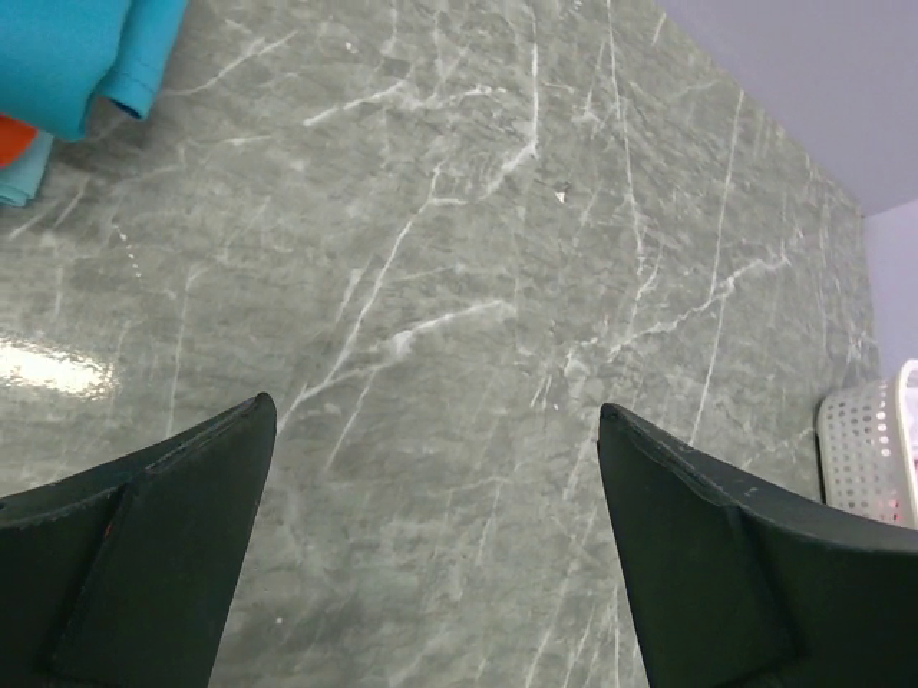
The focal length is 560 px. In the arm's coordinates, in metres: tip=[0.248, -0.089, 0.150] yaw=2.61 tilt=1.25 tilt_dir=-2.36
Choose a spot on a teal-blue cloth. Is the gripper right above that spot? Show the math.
Teal-blue cloth: pixel (68, 50)
Where the gripper would land: (262, 451)
Offset right in the image ≈ -0.098 m
Offset up in the image ≈ 0.107 m
Image right, in the arm's axes = (cos(yaw), sin(yaw)) = (cos(2.61), sin(2.61)) = (-0.862, 0.507)
Image up, in the arm's axes = (-sin(yaw), cos(yaw)) = (-0.507, -0.862)
Move = offset right × image right + offset up × image up = -0.098 × (-0.862, 0.507) + 0.107 × (-0.507, -0.862) = (0.030, -0.142) m
New position = tip + move = (0.248, -0.089) + (0.030, -0.142) = (0.278, -0.231) m
Length of the move = √(0.030² + (-0.142)²) = 0.145 m
Lined up (within 0.02 m)? 0.145 ≥ 0.02, so no
